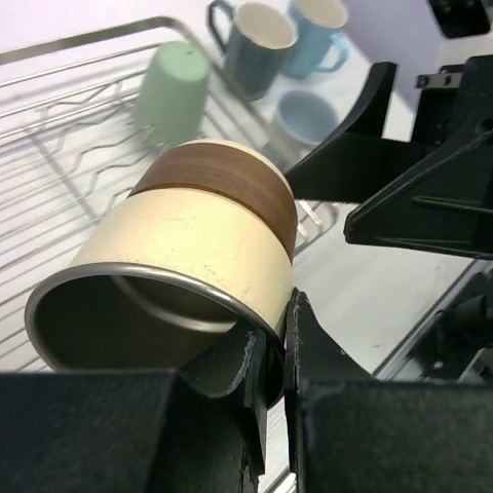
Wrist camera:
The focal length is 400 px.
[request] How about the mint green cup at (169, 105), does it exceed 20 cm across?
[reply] No.
